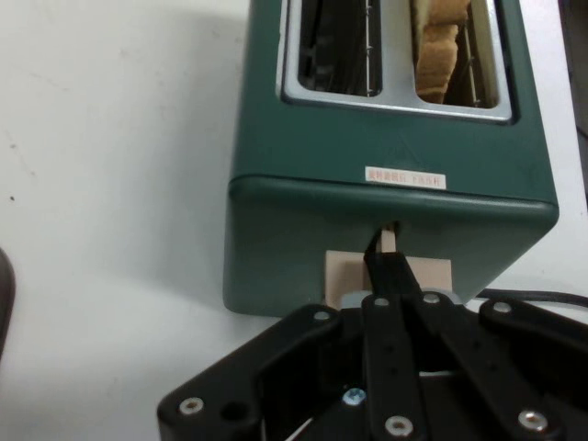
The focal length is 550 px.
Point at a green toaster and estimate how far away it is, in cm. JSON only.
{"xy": [344, 156], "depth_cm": 20.5}
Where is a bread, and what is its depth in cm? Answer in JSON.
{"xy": [437, 18], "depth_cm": 21.5}
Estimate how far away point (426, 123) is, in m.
0.216
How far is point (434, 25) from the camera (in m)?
0.218
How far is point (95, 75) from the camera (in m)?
0.402
